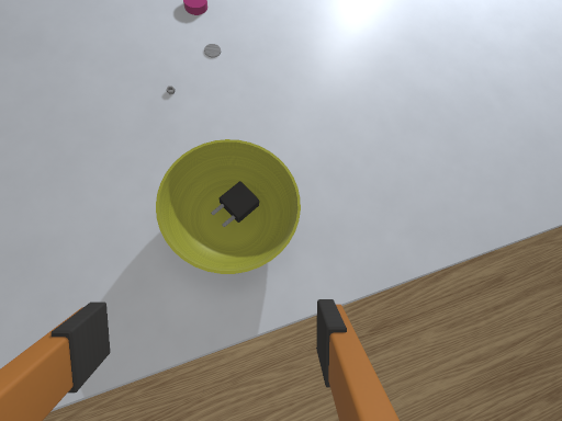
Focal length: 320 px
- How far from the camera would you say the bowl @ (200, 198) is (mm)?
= 383
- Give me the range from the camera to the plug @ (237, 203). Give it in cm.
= 37
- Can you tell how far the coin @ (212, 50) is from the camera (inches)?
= 18
